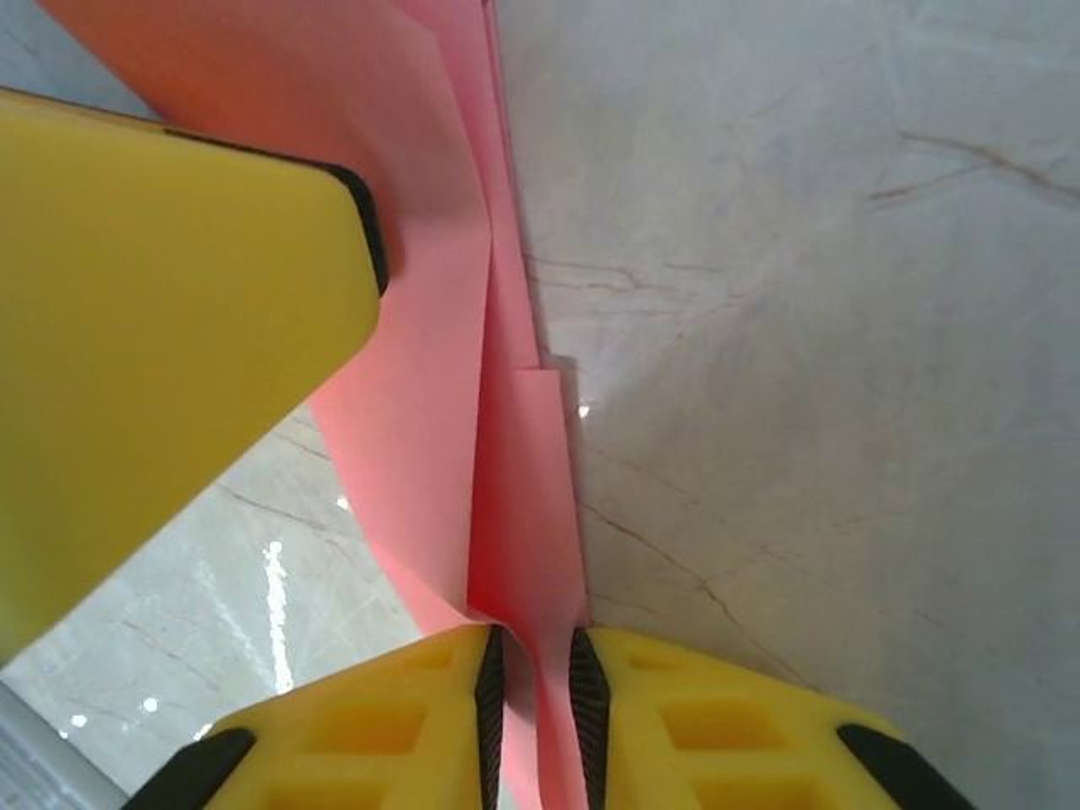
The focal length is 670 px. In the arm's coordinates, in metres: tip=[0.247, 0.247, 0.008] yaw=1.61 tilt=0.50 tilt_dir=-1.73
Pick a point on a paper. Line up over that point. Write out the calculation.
Paper: at (507, 422)
Where the gripper would land: (545, 654)
Gap right in the picture ~ -0.004 m
Gap up in the picture ~ 0.035 m
Picture right, in the arm's axes = (cos(yaw), sin(yaw)) = (cos(1.61), sin(1.61)) = (-0.039, 0.999)
Picture up, in the arm's axes = (-sin(yaw), cos(yaw)) = (-0.999, -0.039)
Move = gap right * picture right + gap up * picture up = -0.004 * (-0.039, 0.999) + 0.035 * (-0.999, -0.039) = (-0.035, -0.005) m
Goal = tip + move = (0.247, 0.247) + (-0.035, -0.005) = (0.212, 0.242) m
Distance to move = sqrt((-0.035)**2 + (-0.005)**2) = 0.035 m
Already lined up (within 0.02 m)? 0.035 >= 0.02, so no
